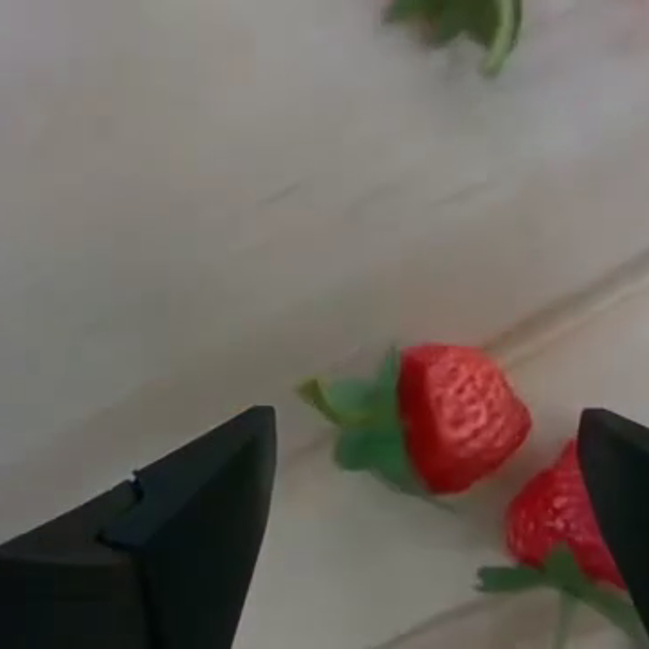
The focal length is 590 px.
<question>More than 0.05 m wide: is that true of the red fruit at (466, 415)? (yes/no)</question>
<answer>No</answer>
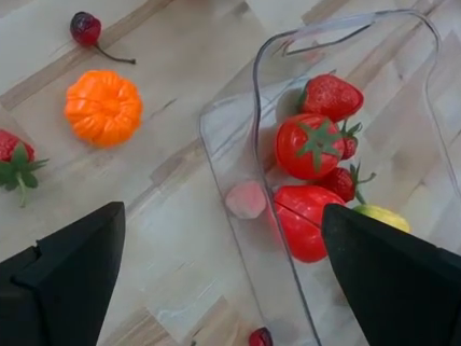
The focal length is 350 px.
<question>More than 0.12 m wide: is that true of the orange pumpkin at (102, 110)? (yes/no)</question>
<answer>No</answer>
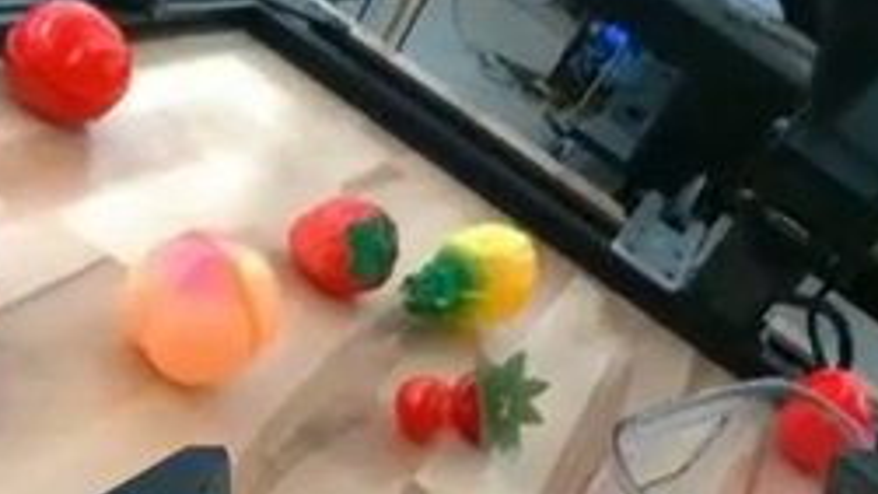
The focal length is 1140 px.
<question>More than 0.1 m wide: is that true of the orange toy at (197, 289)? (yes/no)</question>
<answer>No</answer>
